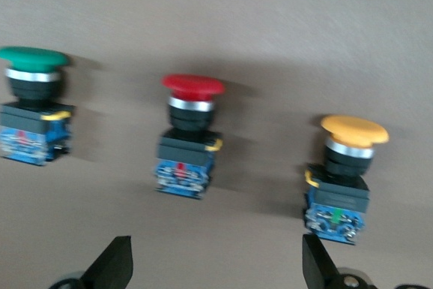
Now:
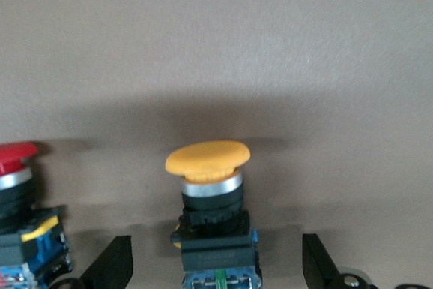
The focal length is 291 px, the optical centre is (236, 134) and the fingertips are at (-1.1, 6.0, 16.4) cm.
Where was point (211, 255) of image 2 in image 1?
[337, 197]
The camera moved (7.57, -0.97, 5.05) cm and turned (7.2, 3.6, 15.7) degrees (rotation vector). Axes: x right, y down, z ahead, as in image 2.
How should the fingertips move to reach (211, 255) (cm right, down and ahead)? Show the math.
In image 1: (337, 197)
Lens distortion: small
Corrected for the turn = (337, 197) rotated by (-7.2, -3.6, -15.7) degrees = (338, 206)
Shift in x = 338 − 211 = 127 px
Pixels from centre = 338 − 236 = 102 px
Depth = (focal length × move right − pixels from centre × move ahead) ÷ shift = (291 × 7.57 − 102 × 5.05) ÷ 127 = (2202.87 − 515.1) ÷ 127 = 1687.77 ÷ 127 = 13.3 cm
Right of the camera = (x − centre x) × depth ÷ focal length = (211 − 236) × 13.3 ÷ 291 = -1.1 cm
Down from the camera = (y − centre y) × depth ÷ focal length = (255 − 134) × 13.3 ÷ 291 = 5.5 cm
From the fingertips = (right, down, depth) − fingertips = (-1.1, 5.5, 13.3) − (-1.1, 6.0, 16.4) = (0.0, -0.5, -3.1) cm
Between the fingers? maybe
